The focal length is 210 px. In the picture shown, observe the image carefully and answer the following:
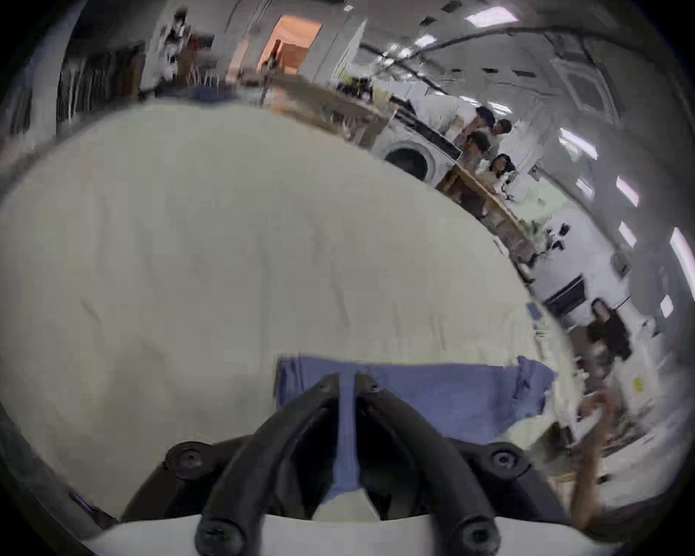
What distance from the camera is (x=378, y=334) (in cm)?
23.9

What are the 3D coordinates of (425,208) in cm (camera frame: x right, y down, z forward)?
(23.2, -20.7, 58.5)

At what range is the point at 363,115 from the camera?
1263 millimetres

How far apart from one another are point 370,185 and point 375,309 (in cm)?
34.2

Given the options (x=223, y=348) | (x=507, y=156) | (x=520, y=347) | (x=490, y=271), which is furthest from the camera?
(x=507, y=156)

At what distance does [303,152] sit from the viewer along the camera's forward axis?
1.421 ft

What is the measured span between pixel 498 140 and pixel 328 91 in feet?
7.371

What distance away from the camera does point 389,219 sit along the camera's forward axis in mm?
413

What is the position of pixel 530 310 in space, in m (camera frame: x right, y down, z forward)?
(0.815, 0.142, 0.714)

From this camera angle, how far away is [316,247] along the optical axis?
10.70 inches

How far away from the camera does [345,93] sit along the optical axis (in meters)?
1.008

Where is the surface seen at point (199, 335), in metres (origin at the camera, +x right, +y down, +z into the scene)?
(-0.126, 0.049, 0.148)

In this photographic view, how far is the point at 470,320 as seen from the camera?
36.0 centimetres

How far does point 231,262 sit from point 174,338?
0.097m

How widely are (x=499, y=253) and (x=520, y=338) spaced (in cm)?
51.0

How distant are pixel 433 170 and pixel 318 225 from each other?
145.9cm

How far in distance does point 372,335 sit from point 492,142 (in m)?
2.993

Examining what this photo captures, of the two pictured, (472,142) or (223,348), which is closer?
(223,348)

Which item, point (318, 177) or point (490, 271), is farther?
point (490, 271)

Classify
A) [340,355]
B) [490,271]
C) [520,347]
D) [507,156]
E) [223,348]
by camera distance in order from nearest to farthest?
[223,348], [340,355], [520,347], [490,271], [507,156]

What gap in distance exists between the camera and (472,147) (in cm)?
181.5

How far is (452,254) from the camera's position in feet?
1.593

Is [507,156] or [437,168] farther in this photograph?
[507,156]
